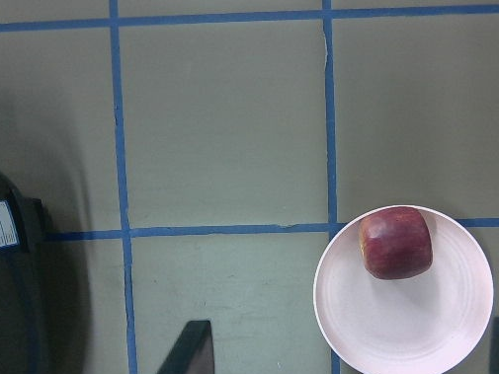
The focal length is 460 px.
Quick one: fingertip distance to the apple? Reply in plain English. Answer: Distance from the claw tips to the apple is estimated at 0.300 m.
With 0.19 m more along my pointing direction, would I still be short of the bowl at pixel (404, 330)? Answer: Yes
How far left or right of the fingertips is the bowl? Reply in plain English. Answer: The side offset from the fingertips to the bowl works out to 0.081 m right.
